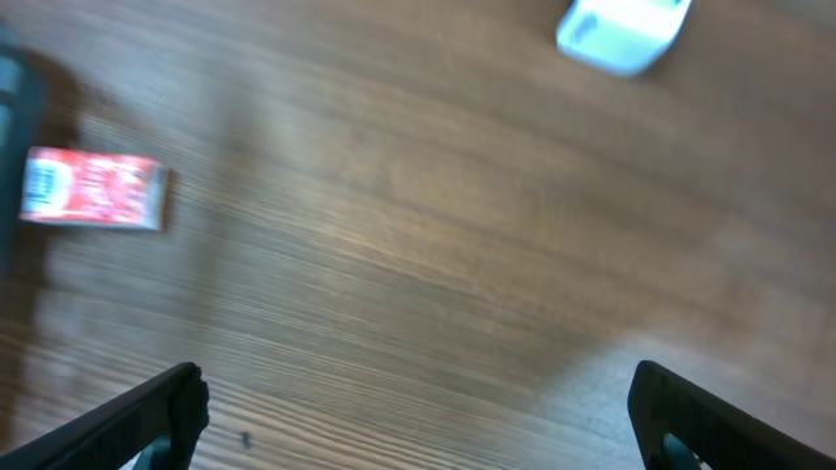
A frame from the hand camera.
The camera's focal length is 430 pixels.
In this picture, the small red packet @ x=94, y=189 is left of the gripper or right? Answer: Left.
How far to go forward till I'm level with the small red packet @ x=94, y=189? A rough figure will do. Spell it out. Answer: Twenty centimetres.
